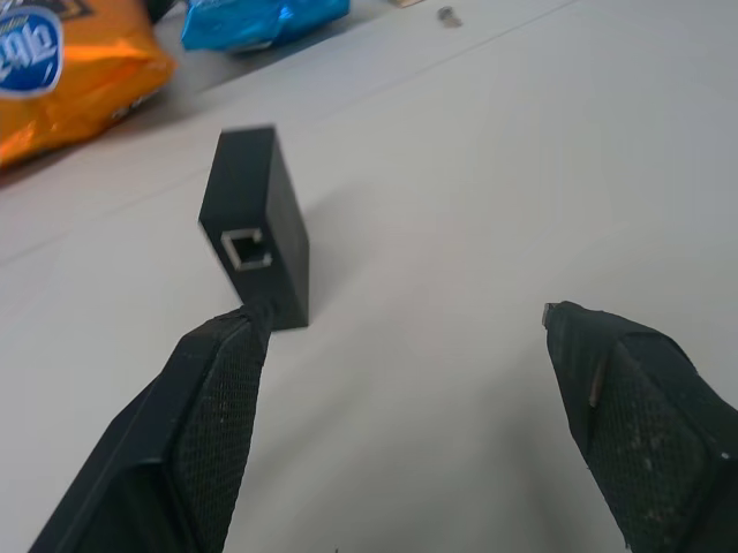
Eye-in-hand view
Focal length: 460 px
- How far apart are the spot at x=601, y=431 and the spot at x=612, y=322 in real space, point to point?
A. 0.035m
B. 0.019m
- B
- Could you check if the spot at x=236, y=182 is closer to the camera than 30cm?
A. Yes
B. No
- A
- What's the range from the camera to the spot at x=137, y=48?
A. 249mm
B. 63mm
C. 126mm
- A
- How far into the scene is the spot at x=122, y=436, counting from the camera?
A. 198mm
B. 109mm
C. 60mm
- C
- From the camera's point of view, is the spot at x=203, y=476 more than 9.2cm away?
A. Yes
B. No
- B
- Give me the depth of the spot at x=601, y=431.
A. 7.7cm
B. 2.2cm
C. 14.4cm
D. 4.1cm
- A
